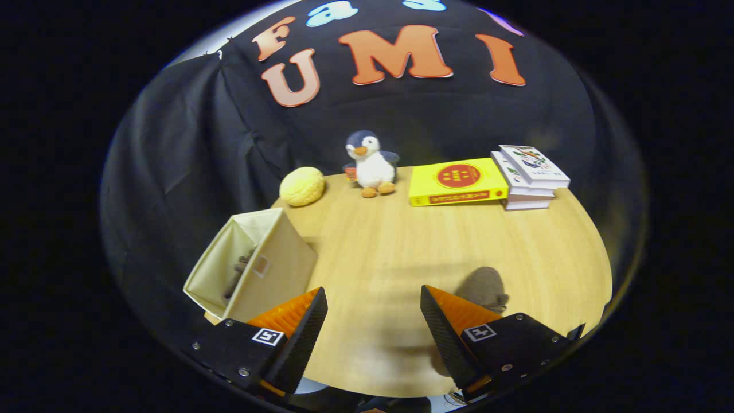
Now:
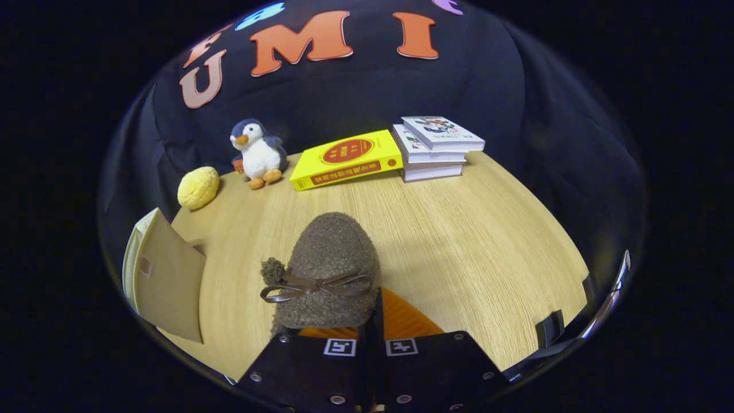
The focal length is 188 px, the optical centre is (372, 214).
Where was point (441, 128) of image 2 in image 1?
[536, 162]
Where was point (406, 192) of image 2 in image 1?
[507, 220]
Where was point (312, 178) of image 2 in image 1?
[430, 197]
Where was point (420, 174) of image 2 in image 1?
[518, 205]
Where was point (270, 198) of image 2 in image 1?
[385, 209]
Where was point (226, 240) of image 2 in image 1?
[342, 243]
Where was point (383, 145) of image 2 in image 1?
[490, 176]
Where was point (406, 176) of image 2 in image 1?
[507, 206]
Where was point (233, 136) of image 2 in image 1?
[350, 146]
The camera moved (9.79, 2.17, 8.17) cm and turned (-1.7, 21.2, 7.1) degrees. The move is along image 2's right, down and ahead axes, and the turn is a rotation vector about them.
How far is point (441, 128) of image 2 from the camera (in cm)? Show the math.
In image 1: (536, 162)
Lens distortion: too large to triangulate
Depth ≈ 44.2 cm
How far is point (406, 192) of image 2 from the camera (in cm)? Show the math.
In image 1: (507, 220)
Lens distortion: too large to triangulate
Depth ≈ 37.6 cm
